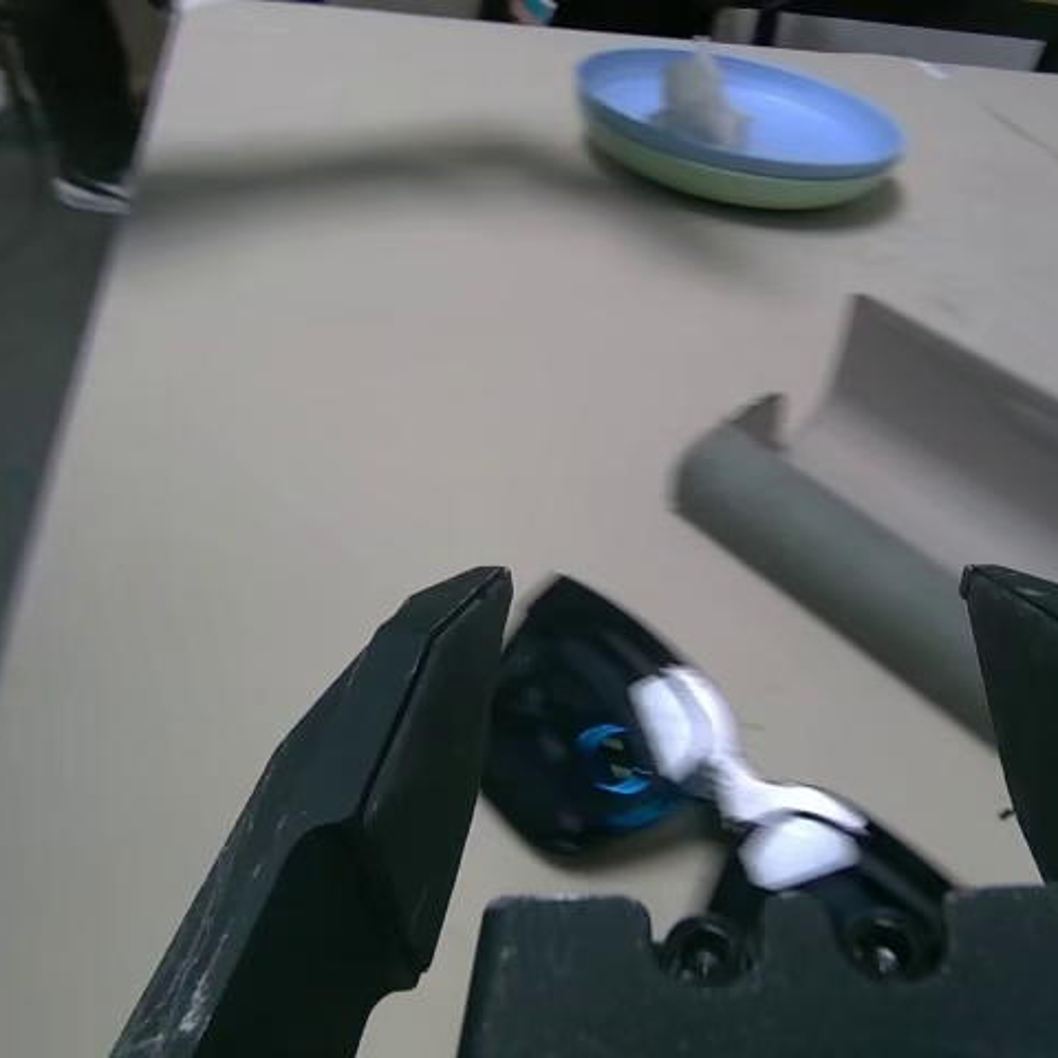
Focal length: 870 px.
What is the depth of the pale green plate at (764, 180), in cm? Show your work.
Real size ≈ 14.2 cm
Edge pixels: (600, 150), (856, 197)
Size in pixels = sqrt((856 - 600)^2 + (197 - 150)^2) = 260 px
Depth = focal length * real size / size in pixels = 870 * 14.2 / 260 = 47.5 cm
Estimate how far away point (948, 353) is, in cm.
28.0
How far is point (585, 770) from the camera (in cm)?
19.1
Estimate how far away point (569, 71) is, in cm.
57.8
